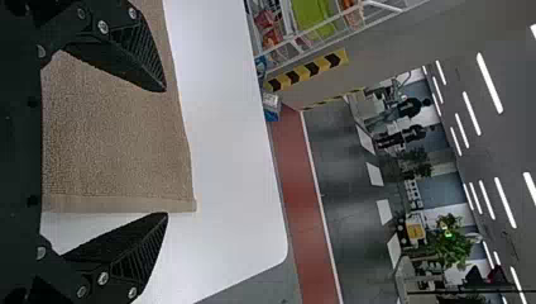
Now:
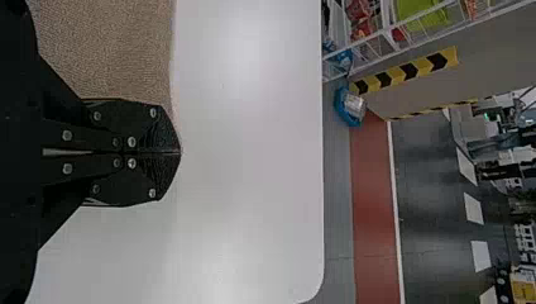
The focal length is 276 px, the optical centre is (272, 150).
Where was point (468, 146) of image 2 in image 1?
[365, 122]
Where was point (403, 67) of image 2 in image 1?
[307, 66]
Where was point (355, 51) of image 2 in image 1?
[268, 57]
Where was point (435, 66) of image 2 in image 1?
[332, 64]
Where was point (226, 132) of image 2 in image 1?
[220, 164]
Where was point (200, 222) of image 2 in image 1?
[219, 224]
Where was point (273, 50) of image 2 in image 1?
[232, 97]
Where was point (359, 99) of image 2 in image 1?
[274, 96]
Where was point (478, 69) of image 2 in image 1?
[363, 64]
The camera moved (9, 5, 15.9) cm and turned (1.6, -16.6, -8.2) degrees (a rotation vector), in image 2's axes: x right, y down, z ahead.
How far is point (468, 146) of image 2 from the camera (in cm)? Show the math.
Match in image 1: (365, 122)
Lens distortion: small
With the camera's turn undone = (365, 122) rotated by (-1.6, 16.6, 8.2) degrees = (469, 148)
Disparity in y = 148 - 146 = 2 px, too small to triangulate
Estimated depth: about 658.2 cm
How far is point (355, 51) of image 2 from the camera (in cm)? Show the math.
Match in image 1: (268, 57)
Lens distortion: small
With the camera's turn undone = (268, 57) rotated by (-1.6, 16.6, 8.2) degrees = (363, 68)
Disparity in y = 68 - 51 = 17 px
Pixels from centre = 68 - 150 = -82 px
Depth = (focal length * move down - pixels from centre * move ahead) / disparity = (276 * 5 - (-82) * 15.9) / 17 = (1380 - (-1303.8)) / 17 = 2683.8 / 17 = 157.9 cm
